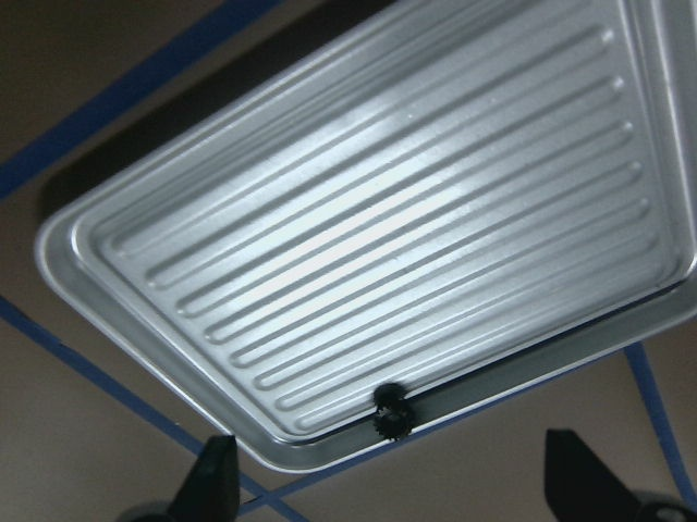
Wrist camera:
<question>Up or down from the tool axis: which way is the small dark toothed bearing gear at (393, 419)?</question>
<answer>Go down.</answer>
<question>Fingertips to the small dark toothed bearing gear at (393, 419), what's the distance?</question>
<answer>My estimate: 11.0cm.</answer>
